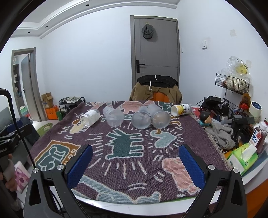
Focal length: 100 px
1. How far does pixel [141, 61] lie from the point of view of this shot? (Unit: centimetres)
Pixel [141, 61] sits about 165.0 cm away.
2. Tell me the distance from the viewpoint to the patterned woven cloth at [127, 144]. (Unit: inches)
Looks like 14.8 in.
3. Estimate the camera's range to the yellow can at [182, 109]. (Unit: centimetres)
I'd estimate 53.3 cm.
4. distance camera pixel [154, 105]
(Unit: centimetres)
Its depth is about 55.3 cm.
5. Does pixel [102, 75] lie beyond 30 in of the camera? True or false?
true
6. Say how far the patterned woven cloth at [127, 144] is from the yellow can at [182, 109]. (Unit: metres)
Approximately 0.355 m.
